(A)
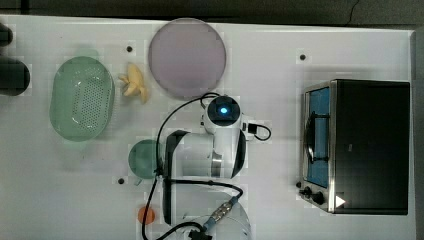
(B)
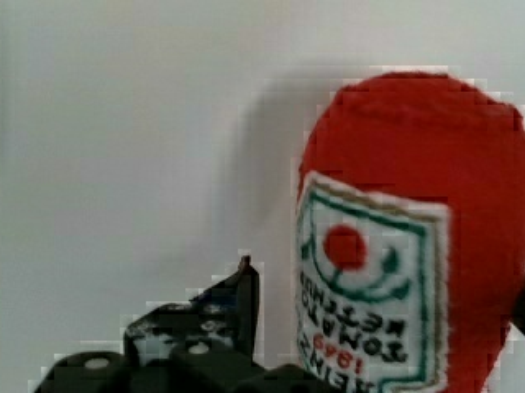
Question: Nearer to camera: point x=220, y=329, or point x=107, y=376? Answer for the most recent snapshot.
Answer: Point x=107, y=376, it seems.

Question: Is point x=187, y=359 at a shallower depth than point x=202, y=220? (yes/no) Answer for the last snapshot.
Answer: Yes

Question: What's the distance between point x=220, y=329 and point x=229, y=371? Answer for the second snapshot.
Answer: My estimate is 1.9 centimeters.

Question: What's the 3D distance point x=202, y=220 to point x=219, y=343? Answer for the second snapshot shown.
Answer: Roughly 7.9 centimeters.

